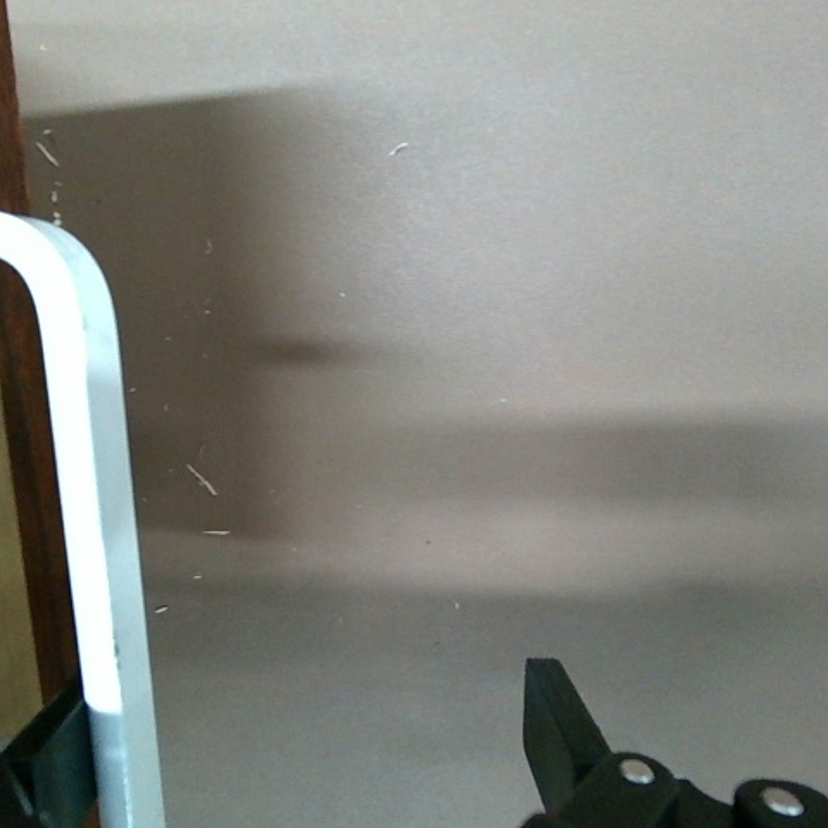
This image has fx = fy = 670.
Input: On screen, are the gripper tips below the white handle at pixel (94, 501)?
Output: Yes.
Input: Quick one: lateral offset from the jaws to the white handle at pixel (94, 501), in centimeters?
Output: 3.7 centimeters left, roughly.
